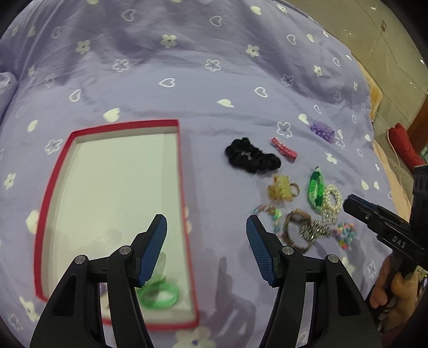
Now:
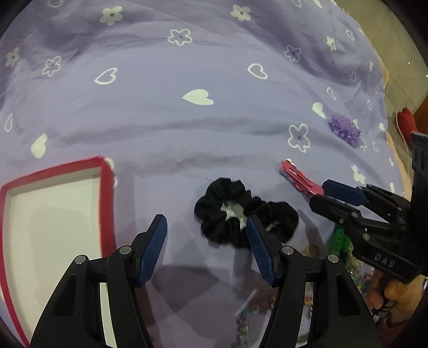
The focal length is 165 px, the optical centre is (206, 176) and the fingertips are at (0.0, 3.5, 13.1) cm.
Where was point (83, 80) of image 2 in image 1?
[149, 81]
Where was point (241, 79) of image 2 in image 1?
[250, 96]
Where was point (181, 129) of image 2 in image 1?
[215, 116]
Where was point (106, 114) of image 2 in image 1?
[170, 103]
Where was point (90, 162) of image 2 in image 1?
[168, 122]
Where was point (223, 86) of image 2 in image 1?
[239, 98]
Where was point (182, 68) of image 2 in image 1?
[215, 86]
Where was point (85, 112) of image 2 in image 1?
[154, 100]
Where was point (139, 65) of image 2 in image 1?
[188, 80]
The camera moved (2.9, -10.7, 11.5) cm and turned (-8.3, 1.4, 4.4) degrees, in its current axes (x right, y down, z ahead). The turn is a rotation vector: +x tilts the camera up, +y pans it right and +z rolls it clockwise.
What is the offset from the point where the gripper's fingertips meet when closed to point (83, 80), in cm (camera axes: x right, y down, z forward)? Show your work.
In image 1: (149, 81)
Lens distortion: too large to triangulate
Depth by eye ~ 16.5 cm
Right of the camera ~ -18.4 cm
Down from the camera ~ -14.3 cm
From the fingertips = (right, down, depth) - fingertips = (-18.4, -14.3, 16.5) - (0.0, 3.5, 13.1) = (-18.4, -17.8, 3.4) cm
Would closing now pinch that exact spot? no
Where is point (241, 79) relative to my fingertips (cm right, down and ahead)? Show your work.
In image 1: (250, 96)
Lens distortion: too large to triangulate
Depth by eye ~ 21.7 cm
Right of the camera ~ 5.3 cm
Down from the camera ~ -14.8 cm
From the fingertips = (right, down, depth) - fingertips = (5.3, -14.8, 21.7) - (0.0, 3.5, 13.1) = (5.3, -18.3, 8.6) cm
Would closing now pinch that exact spot? no
